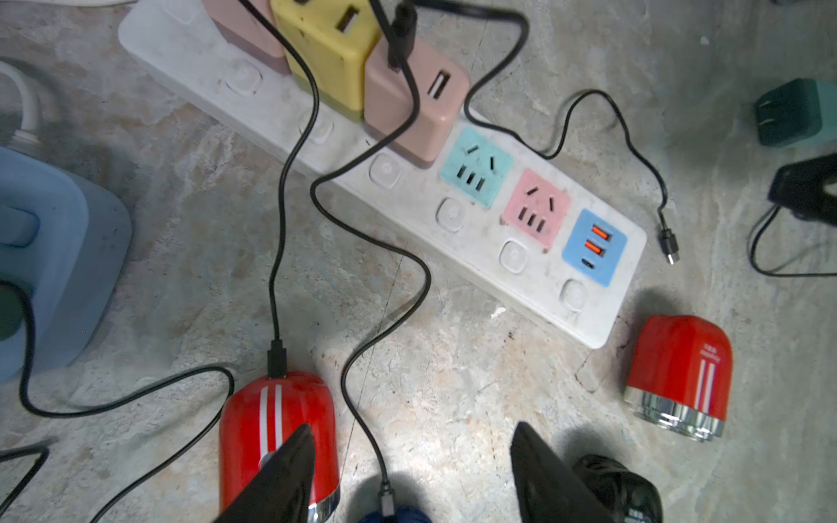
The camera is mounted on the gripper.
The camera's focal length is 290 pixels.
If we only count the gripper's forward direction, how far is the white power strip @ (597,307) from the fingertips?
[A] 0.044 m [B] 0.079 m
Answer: B
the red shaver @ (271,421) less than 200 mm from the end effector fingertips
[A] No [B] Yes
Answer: B
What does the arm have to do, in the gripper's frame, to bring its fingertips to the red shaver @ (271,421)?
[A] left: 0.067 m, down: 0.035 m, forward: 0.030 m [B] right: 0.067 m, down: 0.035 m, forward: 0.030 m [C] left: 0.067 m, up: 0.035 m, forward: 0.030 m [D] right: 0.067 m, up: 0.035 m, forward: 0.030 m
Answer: A
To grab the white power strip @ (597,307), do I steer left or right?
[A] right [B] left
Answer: A
